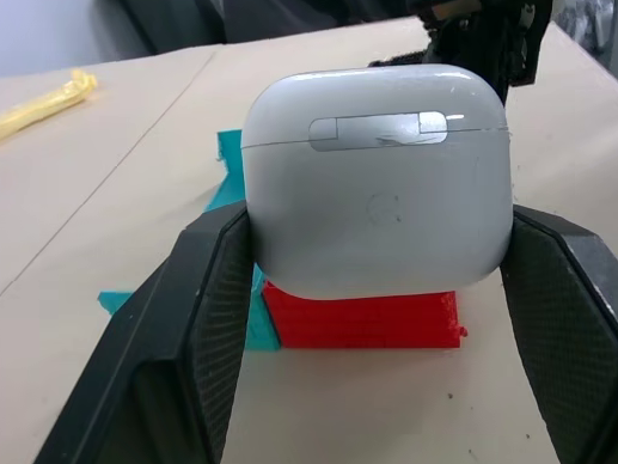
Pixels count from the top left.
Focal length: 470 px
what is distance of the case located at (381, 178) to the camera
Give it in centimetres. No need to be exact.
9 cm

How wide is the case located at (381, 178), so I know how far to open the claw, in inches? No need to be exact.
2 in

